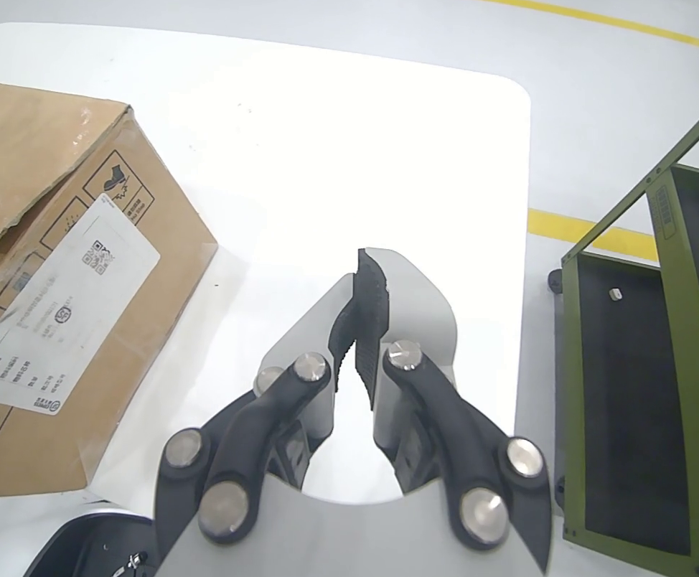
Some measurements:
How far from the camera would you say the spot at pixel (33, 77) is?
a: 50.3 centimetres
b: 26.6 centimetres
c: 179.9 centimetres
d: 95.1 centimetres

a

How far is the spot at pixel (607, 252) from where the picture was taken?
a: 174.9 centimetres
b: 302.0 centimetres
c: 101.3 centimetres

c

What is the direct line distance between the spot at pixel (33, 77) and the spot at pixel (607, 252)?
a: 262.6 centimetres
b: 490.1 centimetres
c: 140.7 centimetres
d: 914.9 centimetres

c

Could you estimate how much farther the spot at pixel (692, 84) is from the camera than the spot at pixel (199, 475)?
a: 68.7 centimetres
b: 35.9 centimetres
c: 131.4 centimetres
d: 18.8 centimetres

c

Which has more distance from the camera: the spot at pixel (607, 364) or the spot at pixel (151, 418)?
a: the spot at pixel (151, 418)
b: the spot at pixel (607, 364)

b

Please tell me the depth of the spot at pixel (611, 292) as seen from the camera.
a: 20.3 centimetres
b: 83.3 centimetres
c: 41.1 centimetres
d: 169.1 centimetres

b

